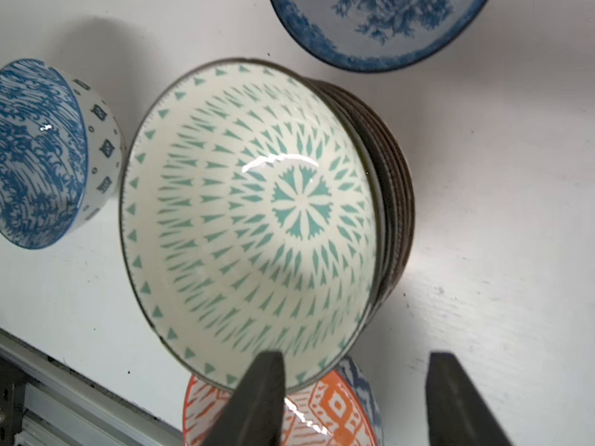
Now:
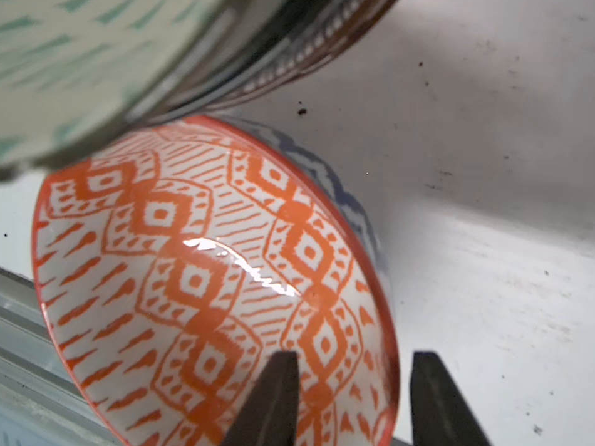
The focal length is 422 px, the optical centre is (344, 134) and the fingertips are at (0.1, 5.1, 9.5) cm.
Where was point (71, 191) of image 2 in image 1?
[209, 388]
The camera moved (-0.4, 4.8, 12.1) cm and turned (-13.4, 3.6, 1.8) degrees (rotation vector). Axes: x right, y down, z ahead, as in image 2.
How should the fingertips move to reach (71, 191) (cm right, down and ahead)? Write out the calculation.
Match in image 1: (209, 388)
Lens distortion: small
With the camera's turn undone = (209, 388) rotated by (13.4, -3.6, -1.8) degrees = (201, 276)
Disparity in x = 201 - 71 = 130 px
Pixels from centre = 201 - 344 = -143 px
Depth = (focal length * move right - pixels from centre * move ahead) / disparity = (422 * (-0.4) - (-143) * 12.1) / 130 = (-168.8 - (-1730.3)) / 130 = 1561.5 / 130 = 12.0 cm
Right of the camera = (x - centre x) * depth / focal length = (71 - 344) * 12.0 / 422 = -7.8 cm
Down from the camera = (y - centre y) * depth / focal length = (191 - 134) * 12.0 / 422 = 1.6 cm
Offset = (right, down, depth) - fingertips = (-7.8, 1.6, 12.0) - (0.1, 5.1, 9.5) = (-7.9, -3.5, 2.5) cm
Between the fingers? no
